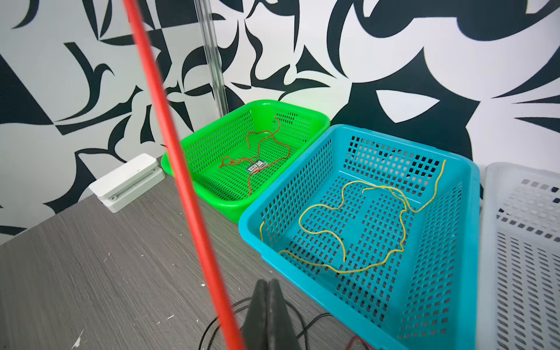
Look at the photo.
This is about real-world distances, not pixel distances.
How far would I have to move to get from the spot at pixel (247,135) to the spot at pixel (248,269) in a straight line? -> Around 38.4 cm, point to point.
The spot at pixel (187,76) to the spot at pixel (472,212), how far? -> 75.2 cm or so.
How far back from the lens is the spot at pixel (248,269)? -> 33.1 cm or so.
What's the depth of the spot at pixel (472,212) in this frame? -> About 25.8 cm.
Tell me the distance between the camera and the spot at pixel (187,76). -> About 64.7 cm from the camera.
